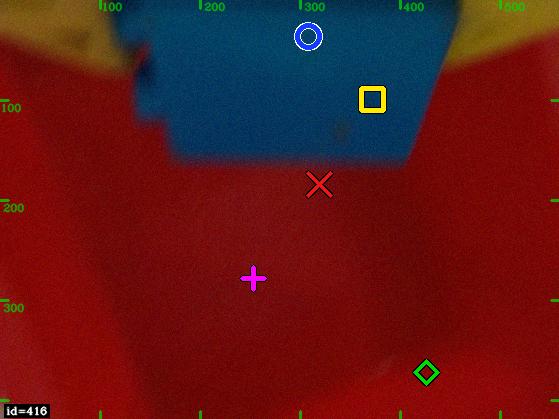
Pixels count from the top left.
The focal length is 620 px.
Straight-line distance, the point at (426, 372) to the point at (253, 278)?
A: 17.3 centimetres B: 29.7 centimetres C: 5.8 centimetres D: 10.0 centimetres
C
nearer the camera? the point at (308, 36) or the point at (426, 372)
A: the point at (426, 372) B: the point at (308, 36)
B
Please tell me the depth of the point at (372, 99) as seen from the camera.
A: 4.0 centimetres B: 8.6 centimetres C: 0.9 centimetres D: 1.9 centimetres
B
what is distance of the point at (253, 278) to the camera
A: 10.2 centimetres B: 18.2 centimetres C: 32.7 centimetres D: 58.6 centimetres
B
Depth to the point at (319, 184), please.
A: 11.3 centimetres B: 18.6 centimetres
B
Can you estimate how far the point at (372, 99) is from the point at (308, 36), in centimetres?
1.4 centimetres.
